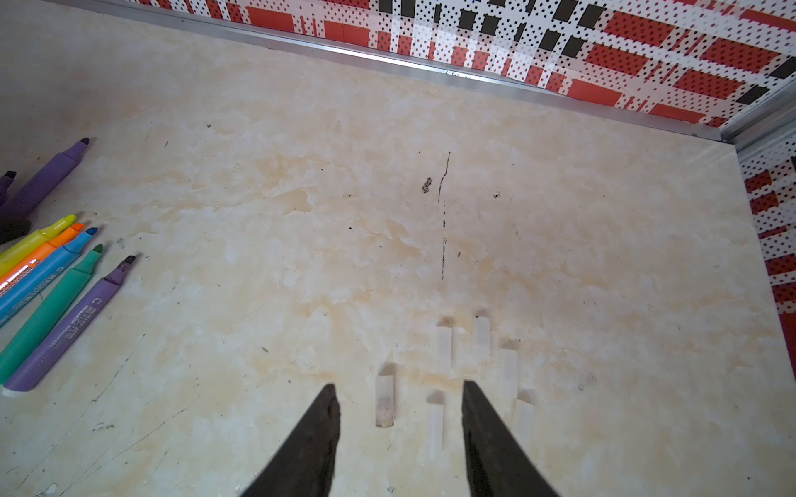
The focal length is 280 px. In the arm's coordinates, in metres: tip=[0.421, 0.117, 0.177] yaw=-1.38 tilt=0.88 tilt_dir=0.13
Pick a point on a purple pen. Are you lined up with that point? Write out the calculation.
Purple pen: at (70, 326)
Going straight down, the gripper lands at: (388, 387)
Error right in the picture ≈ -0.279 m
Error up in the picture ≈ 0.044 m
Picture right, in the arm's axes = (cos(yaw), sin(yaw)) = (cos(-1.38), sin(-1.38)) = (0.190, -0.982)
Picture up, in the arm's axes = (-sin(yaw), cos(yaw)) = (0.982, 0.190)
Move = error right × picture right + error up × picture up = -0.279 × (0.190, -0.982) + 0.044 × (0.982, 0.190) = (-0.010, 0.282) m
Target = tip + move = (0.421, 0.117) + (-0.010, 0.282) = (0.411, 0.399) m
Distance to move = √((-0.010)² + 0.282²) = 0.282 m
Lined up (within 0.02 m)? 0.282 ≥ 0.02, so no
